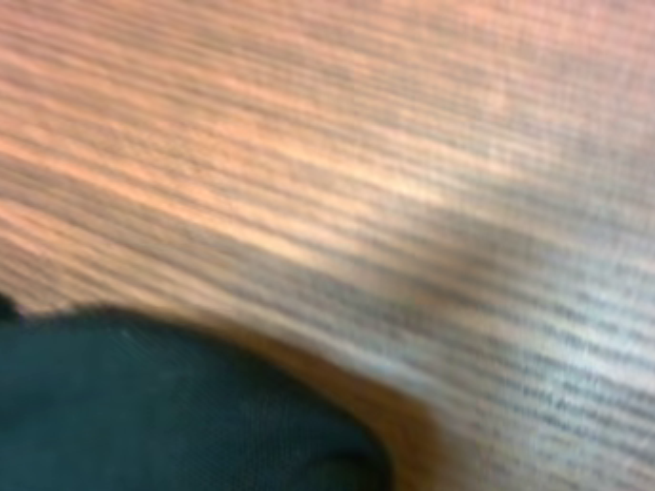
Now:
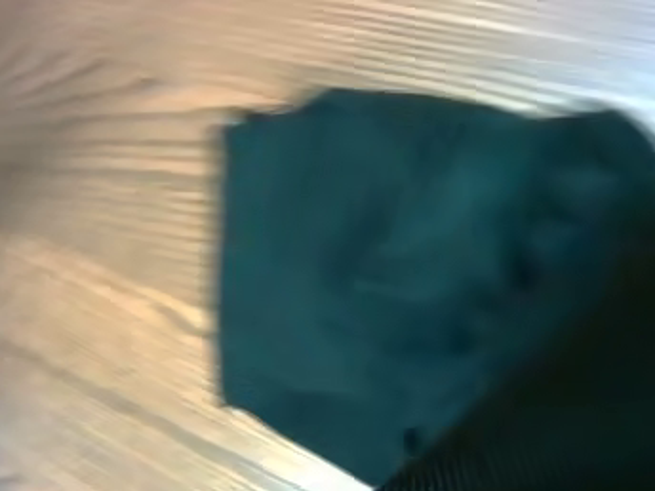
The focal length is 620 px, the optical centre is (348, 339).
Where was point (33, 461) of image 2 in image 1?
out of view
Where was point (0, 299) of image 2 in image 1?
out of view
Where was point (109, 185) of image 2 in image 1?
out of view
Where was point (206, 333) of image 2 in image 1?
out of view
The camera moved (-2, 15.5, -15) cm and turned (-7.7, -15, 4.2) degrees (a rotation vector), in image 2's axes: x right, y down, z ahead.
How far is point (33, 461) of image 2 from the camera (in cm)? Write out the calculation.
Match in image 1: out of view, so can't triangulate
Estimated depth ≈ 42.7 cm
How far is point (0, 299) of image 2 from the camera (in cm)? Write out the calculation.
Match in image 1: out of view, so can't triangulate
Estimated depth ≈ 42.3 cm
